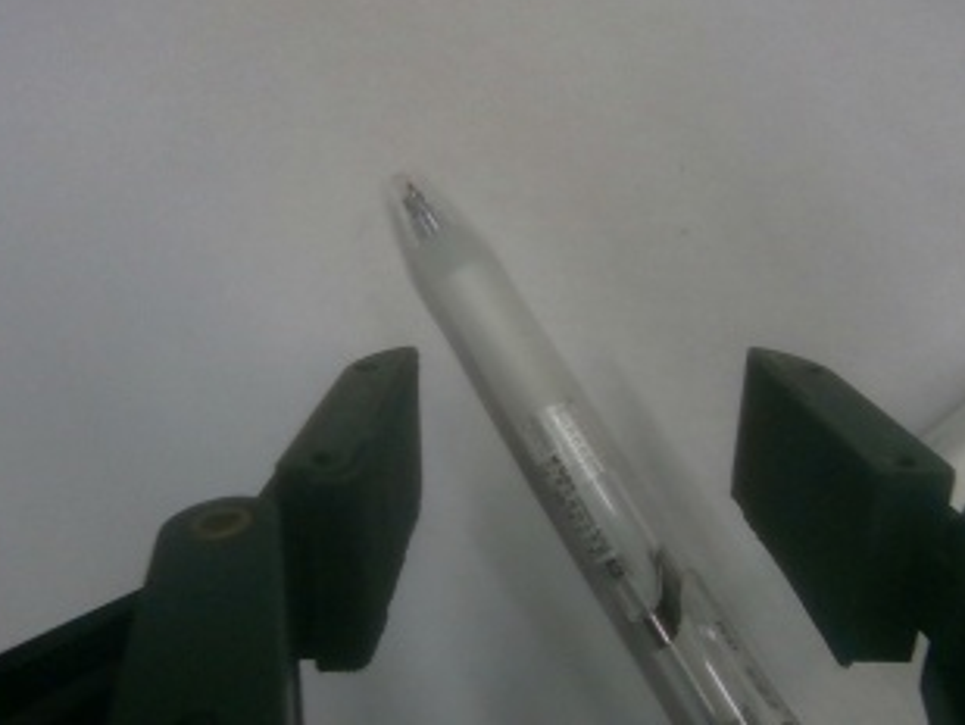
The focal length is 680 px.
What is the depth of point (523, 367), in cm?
12.9
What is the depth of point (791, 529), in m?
0.085
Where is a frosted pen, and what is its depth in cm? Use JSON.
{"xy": [701, 670], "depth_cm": 11.7}
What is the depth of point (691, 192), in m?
0.142
